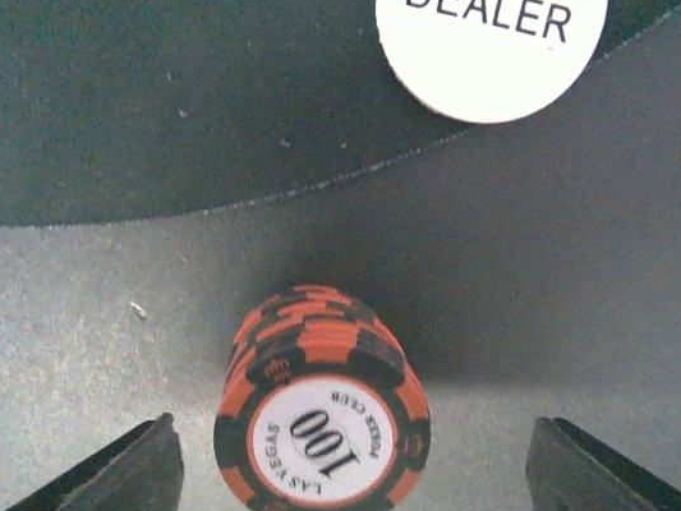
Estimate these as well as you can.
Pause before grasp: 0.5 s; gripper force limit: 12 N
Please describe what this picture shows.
The picture shows a stack of red and black poker chips and a white disc with black lettering on a dark, two-toned surface, with two dark gripper tips at the lower edge.
What is the range offset of the spot at pixel (x=18, y=484) behind the spot at pixel (x=312, y=311)? I need it in cm.
2.5 cm
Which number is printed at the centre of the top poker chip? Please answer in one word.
100
How far away does the spot at pixel (x=298, y=243) sit from the point where this was shot? I need it in cm.
11.7 cm
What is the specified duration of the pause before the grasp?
The specified pause before the grasp is 0.5 s.
Could you estimate how far the DEALER button at (x=489, y=28) is from the camera? I need it in cm.
10.3 cm
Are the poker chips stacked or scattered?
The poker chips are stacked in a single pile.
